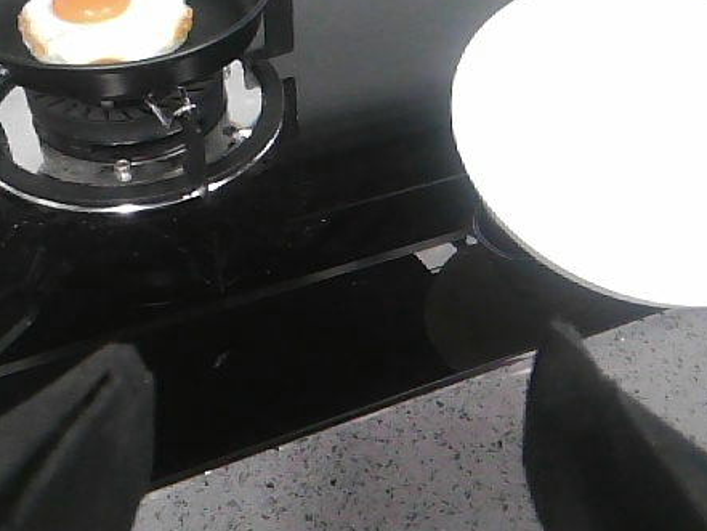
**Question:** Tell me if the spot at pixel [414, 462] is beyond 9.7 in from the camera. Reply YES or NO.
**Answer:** YES.

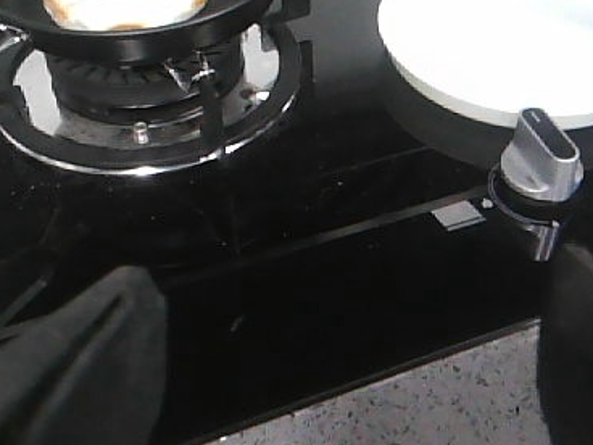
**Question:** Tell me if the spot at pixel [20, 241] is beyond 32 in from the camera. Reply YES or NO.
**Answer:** NO.

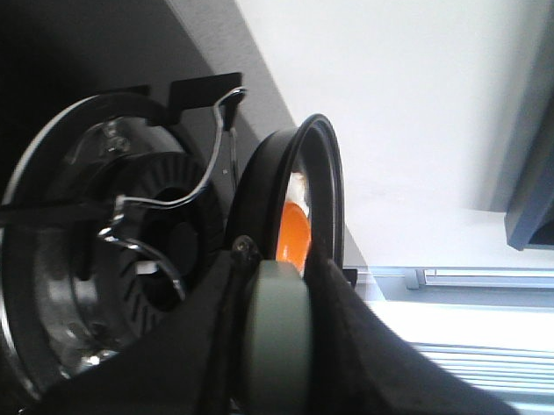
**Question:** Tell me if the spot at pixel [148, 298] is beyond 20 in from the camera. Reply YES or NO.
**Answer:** NO.

